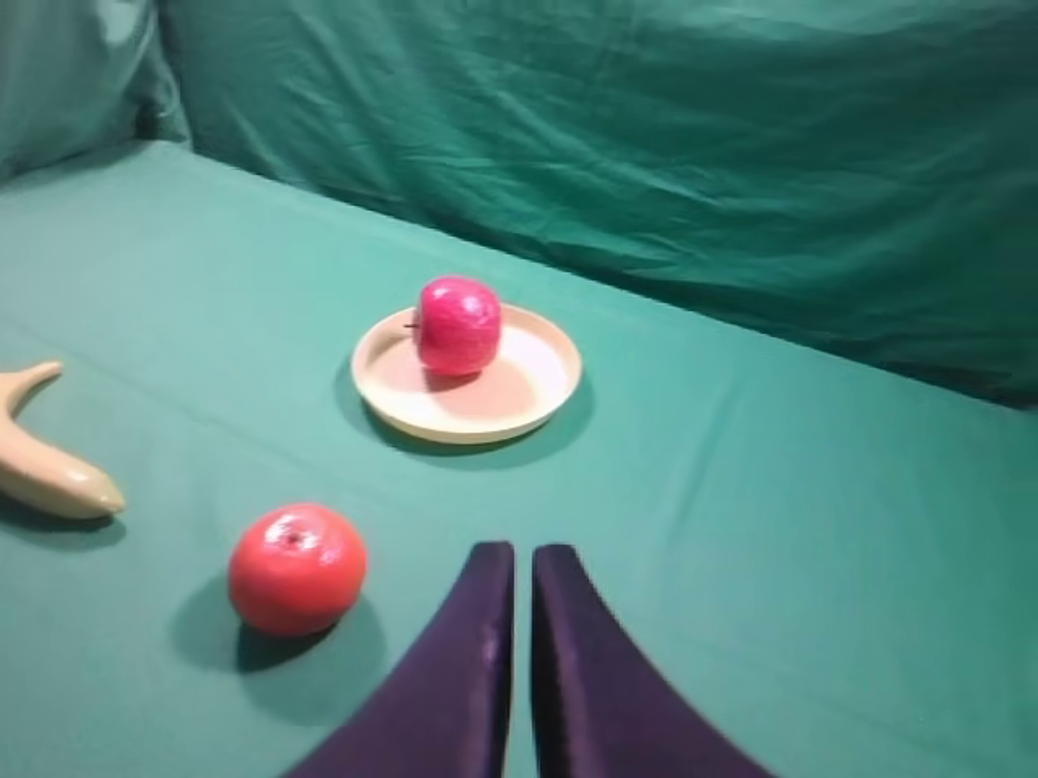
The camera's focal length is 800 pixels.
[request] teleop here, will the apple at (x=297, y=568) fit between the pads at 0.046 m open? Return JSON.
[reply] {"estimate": false}
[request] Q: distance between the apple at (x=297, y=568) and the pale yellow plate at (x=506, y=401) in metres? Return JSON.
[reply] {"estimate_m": 0.248}
